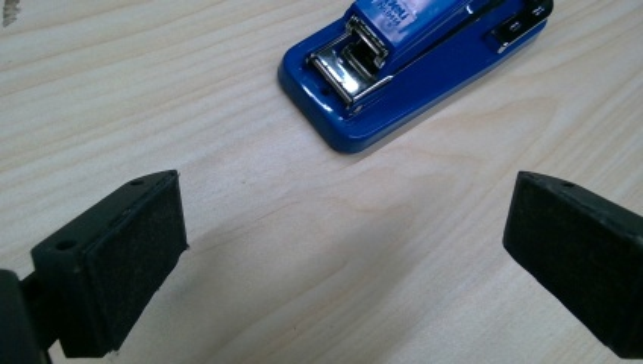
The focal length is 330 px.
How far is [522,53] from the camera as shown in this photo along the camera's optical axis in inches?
6.41

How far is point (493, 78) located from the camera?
0.507 feet

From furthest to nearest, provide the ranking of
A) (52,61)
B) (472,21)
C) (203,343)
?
(472,21)
(52,61)
(203,343)

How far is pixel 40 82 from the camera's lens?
121 mm

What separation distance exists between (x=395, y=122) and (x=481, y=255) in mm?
61

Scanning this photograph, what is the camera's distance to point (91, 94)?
12.3cm

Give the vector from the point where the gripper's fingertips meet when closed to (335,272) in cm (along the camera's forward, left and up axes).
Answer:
(0.5, 0.5, -3.0)

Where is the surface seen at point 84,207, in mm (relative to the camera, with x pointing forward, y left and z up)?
(110, 80, -8)

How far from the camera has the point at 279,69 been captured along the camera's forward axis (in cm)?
13.4

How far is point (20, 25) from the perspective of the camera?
0.127 metres

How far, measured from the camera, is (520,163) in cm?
14.2

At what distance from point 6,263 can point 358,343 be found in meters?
0.114

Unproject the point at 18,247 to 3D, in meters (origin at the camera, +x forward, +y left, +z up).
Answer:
(0.103, 0.096, -0.021)

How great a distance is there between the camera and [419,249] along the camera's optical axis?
0.123 m

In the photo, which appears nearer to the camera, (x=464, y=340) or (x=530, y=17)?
(x=464, y=340)

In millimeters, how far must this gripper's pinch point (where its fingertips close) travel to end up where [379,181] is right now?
22

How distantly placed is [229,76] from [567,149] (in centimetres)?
15.3

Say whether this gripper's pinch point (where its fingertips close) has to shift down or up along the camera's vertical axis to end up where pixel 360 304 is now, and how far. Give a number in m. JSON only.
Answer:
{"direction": "down", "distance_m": 0.040}

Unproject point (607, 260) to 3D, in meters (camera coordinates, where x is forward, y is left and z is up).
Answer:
(0.063, -0.055, -0.015)

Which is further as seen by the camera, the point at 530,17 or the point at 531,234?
the point at 530,17

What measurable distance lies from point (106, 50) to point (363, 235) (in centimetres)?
12.4

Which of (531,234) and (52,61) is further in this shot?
(52,61)

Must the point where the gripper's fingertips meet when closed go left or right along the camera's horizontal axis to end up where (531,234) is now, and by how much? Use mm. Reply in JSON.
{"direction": "right", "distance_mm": 42}

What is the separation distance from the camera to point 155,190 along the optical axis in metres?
0.075

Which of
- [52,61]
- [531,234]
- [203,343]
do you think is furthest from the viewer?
[52,61]

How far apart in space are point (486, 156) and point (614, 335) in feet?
0.290

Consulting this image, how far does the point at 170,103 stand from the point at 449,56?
117 millimetres
